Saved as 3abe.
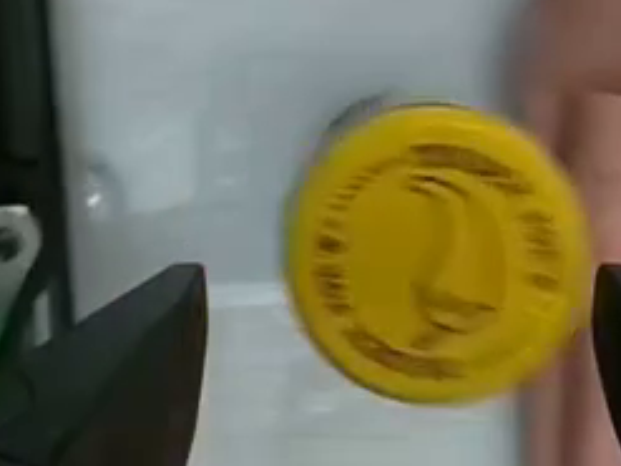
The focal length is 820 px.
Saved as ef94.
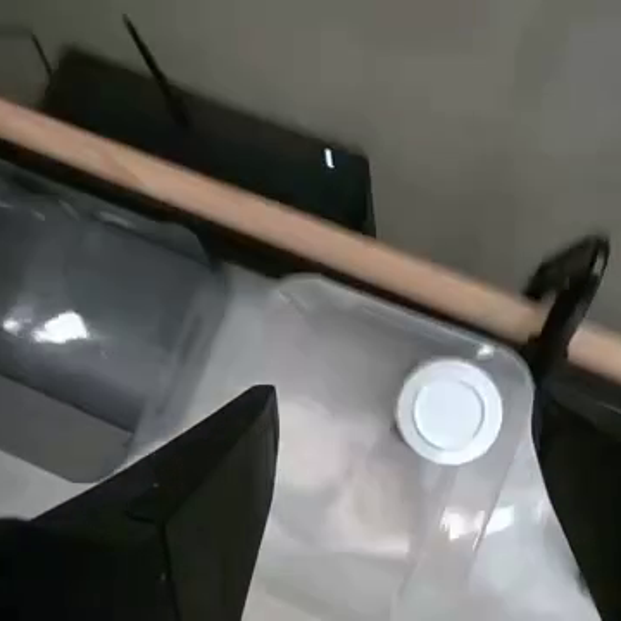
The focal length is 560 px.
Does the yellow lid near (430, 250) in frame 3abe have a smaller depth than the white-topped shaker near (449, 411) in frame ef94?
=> yes
